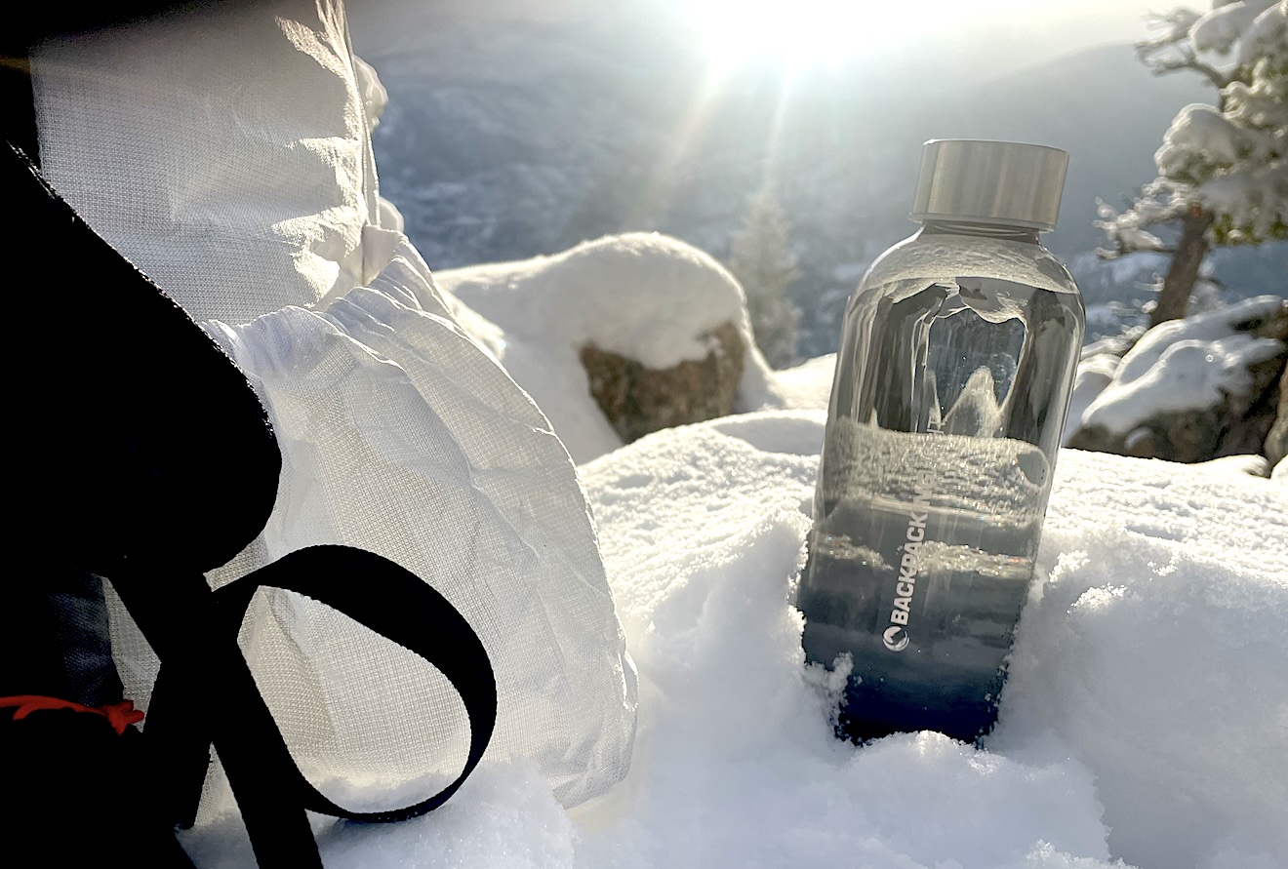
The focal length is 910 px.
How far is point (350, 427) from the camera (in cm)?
30.3
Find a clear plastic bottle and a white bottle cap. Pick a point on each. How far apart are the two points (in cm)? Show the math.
Clear plastic bottle: pixel (942, 445), depth ≈ 34.1 cm
White bottle cap: pixel (989, 183), depth ≈ 32.7 cm
Gap in the image plane ≈ 9.5 cm
Depth gap = 34.1 - 32.7 = 1.4 cm
Total distance = sqrt(gap in the image plane^2 + depth gap^2) = sqrt(9.5^2 + 1.4^2) = 9.6 cm
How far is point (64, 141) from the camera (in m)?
0.292
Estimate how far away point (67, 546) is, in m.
0.267
